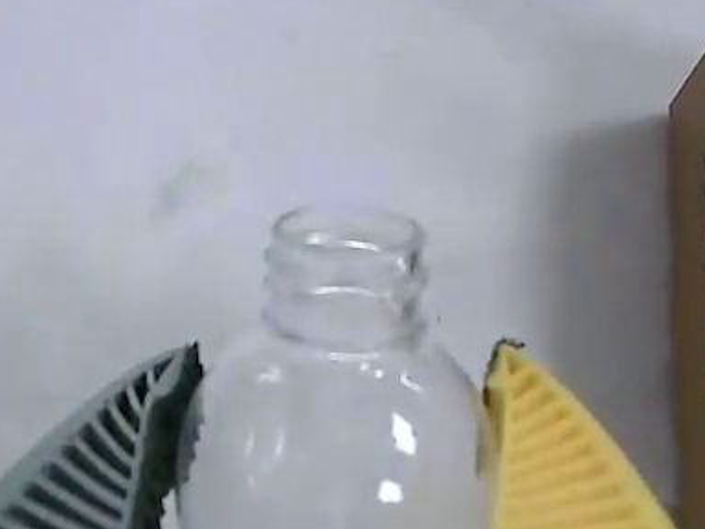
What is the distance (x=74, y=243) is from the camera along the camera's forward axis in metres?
0.22

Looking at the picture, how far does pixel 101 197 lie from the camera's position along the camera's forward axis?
0.23 m

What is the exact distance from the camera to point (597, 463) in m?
0.10

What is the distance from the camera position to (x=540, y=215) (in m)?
0.25

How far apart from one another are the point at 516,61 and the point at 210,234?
122mm

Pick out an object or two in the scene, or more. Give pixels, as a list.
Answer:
- topless bottle (333, 498)

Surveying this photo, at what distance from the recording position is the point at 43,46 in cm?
25.9

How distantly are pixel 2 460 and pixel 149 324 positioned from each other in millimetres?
48

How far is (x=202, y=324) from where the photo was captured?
0.21m

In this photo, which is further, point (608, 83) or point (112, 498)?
point (608, 83)

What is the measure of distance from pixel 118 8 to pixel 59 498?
216 mm

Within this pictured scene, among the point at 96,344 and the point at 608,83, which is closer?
the point at 96,344

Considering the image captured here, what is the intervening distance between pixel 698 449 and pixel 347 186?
0.371 feet

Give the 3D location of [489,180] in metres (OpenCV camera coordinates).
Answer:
(0.041, -0.025, 0.252)

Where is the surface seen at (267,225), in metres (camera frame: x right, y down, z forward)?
(-0.024, -0.011, 0.234)

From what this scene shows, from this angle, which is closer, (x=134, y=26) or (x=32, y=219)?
(x=32, y=219)

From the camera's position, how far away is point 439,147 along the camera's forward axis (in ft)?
0.84

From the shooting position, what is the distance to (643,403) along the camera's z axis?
8.66 inches
